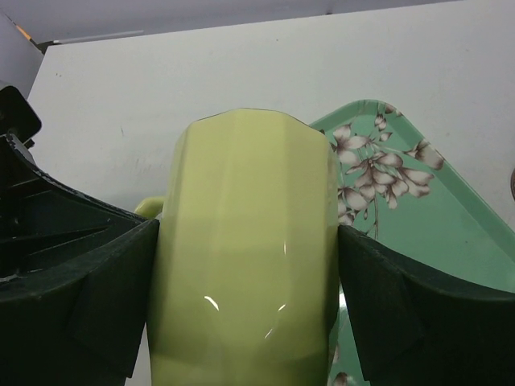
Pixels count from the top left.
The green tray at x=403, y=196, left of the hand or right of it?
Right!

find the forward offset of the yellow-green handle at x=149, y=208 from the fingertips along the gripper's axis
Roughly 3 cm.

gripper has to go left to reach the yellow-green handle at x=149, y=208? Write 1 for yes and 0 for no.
1

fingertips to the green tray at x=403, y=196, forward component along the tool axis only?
Roughly 13 cm.

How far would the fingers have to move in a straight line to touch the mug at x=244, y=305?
About 5 cm.

